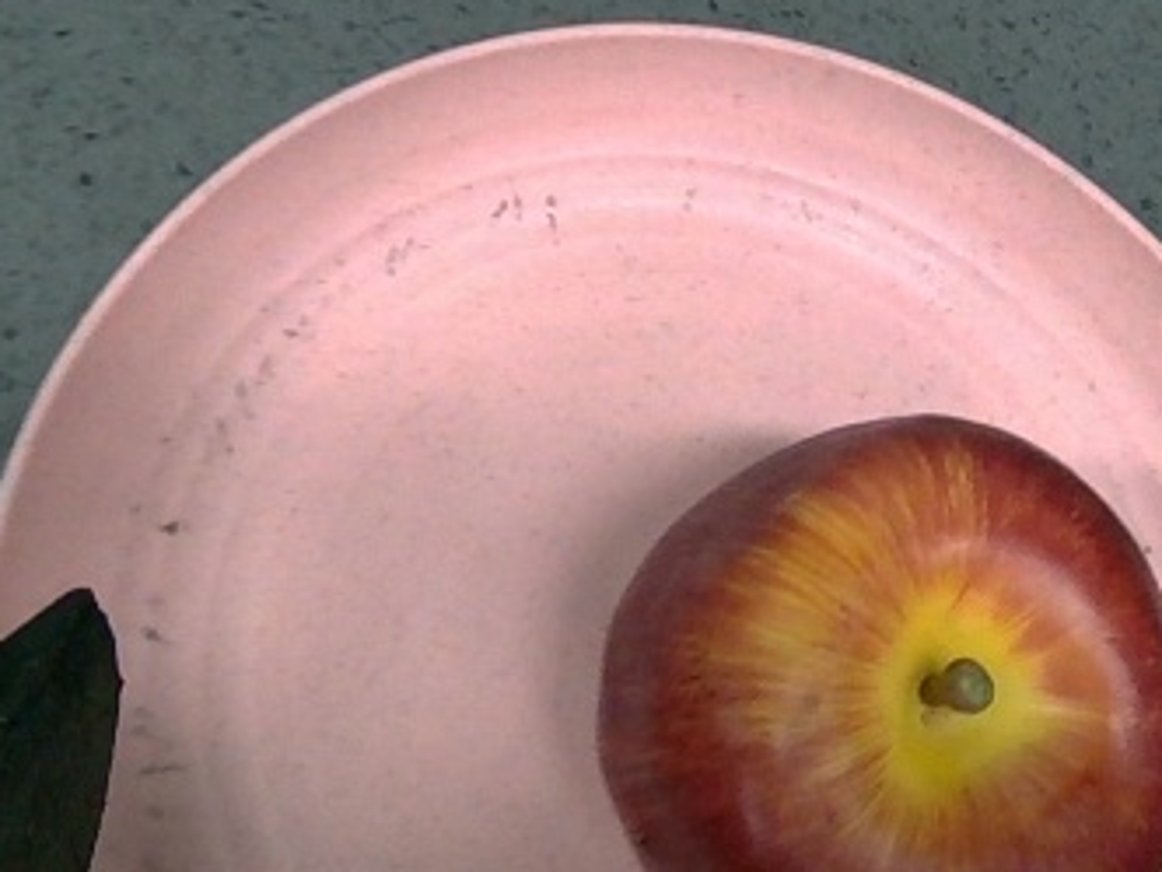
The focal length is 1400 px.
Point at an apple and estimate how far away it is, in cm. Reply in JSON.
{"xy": [901, 726], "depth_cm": 16.8}
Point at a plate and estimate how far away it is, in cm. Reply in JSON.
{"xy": [365, 436], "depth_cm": 24.3}
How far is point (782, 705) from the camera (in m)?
0.167
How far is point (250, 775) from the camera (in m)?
0.221
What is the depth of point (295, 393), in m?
0.242
